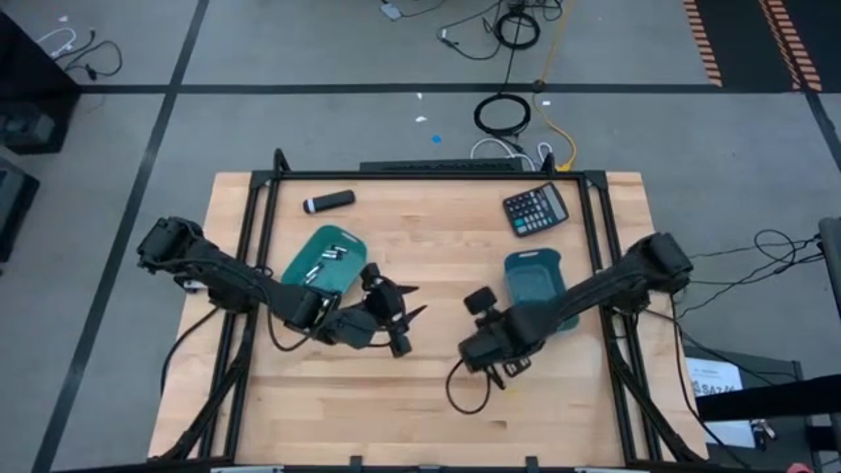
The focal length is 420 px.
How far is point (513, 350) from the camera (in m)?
0.697
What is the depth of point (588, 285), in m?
0.651
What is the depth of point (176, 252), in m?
0.690
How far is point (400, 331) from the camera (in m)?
0.764
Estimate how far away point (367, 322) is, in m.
0.669
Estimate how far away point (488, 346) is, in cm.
70.7
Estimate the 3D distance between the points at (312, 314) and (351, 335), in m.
0.095
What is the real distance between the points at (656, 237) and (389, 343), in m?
0.495
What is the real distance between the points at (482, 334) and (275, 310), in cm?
35.4
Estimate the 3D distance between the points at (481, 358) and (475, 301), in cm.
14.8
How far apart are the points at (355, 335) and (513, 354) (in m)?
0.264
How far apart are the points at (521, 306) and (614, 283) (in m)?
0.145
